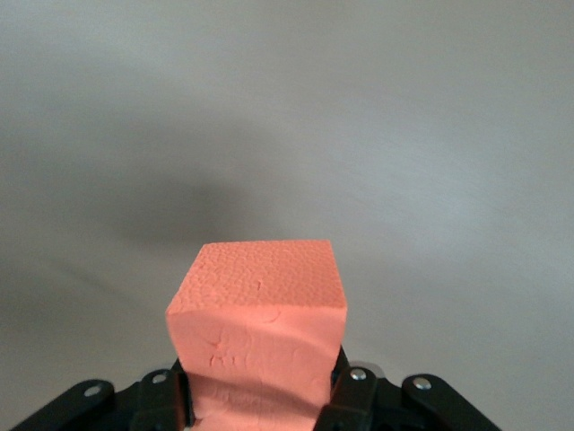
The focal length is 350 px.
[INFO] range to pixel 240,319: 11.7 cm.
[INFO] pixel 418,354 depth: 32.5 cm.
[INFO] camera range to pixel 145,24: 27.3 cm.
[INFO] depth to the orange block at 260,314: 11.7 cm.
